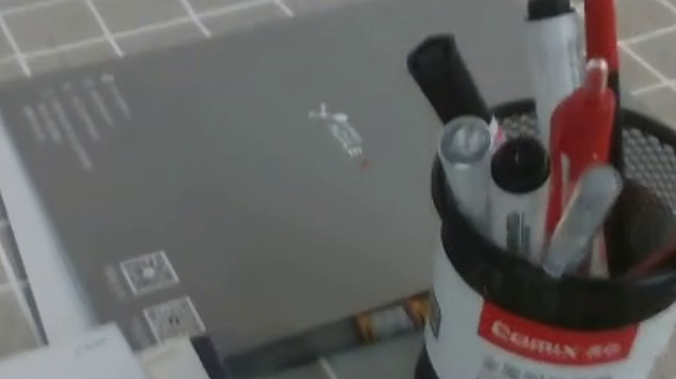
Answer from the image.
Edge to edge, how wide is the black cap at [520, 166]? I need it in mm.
Approximately 16 mm.
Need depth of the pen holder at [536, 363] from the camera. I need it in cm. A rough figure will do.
Close to 34 cm.
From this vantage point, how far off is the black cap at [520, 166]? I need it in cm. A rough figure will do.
Around 32 cm.
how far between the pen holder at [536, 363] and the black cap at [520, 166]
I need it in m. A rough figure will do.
Roughly 0.06 m in a straight line.
